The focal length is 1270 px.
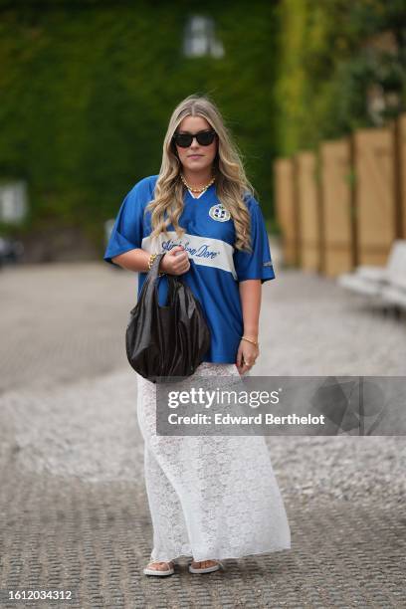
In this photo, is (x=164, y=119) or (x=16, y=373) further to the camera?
(x=164, y=119)

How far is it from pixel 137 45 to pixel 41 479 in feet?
105

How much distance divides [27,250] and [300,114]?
12.2 metres

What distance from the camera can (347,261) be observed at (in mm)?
21922

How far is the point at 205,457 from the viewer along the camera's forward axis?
14.5 ft

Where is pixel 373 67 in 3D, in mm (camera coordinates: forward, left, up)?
(21000, -2817, 3918)

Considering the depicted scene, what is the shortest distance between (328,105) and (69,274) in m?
10.2

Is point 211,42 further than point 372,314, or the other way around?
point 211,42

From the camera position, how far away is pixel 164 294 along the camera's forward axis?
4.39 meters

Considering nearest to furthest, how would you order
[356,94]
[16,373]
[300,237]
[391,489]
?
[391,489]
[16,373]
[356,94]
[300,237]

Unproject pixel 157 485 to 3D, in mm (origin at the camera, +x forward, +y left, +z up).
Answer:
(4500, 160, -639)

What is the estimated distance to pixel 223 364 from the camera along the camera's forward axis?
445cm

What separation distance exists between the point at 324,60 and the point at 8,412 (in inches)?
695

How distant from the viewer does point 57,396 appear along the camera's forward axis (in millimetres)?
10125

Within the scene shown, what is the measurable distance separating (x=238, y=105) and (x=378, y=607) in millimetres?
35002

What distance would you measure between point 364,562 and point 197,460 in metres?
0.79

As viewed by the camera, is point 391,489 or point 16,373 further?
point 16,373

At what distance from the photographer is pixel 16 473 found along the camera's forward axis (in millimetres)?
7043

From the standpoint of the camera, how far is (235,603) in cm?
412

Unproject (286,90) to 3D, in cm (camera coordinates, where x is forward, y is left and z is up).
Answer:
(3272, -214, 552)

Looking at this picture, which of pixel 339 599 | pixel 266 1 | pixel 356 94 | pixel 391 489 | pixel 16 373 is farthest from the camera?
pixel 266 1

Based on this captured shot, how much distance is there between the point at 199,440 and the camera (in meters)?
4.40

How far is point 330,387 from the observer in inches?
222
